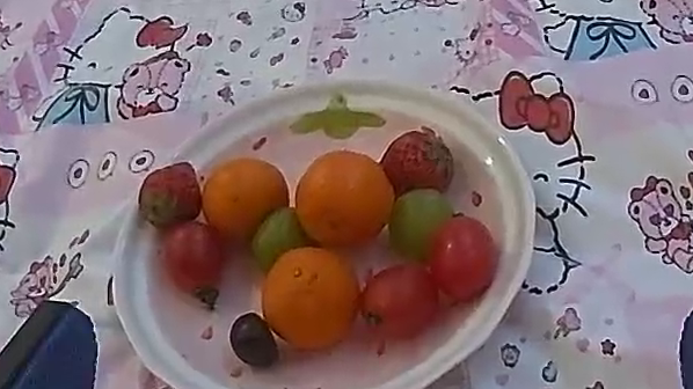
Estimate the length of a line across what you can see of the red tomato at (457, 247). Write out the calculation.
Real span ≈ 3.4 cm
Edge pixels: (445, 222), (480, 293)
Span in pixels = √((480 - 445)² + (293 - 222)²) = 79 px
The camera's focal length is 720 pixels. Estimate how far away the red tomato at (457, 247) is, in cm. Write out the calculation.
Distance = focal length · real span / span in pixels = 720 · 3.4 / 79 = 31.0 cm
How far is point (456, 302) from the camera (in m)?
0.291
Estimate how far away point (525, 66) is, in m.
0.376
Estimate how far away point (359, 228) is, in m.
0.311
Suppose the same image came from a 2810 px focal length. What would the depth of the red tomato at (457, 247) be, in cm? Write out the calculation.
Distance = focal length · real span / span in pixels = 2810 · 3.4 / 79 = 120.9 cm
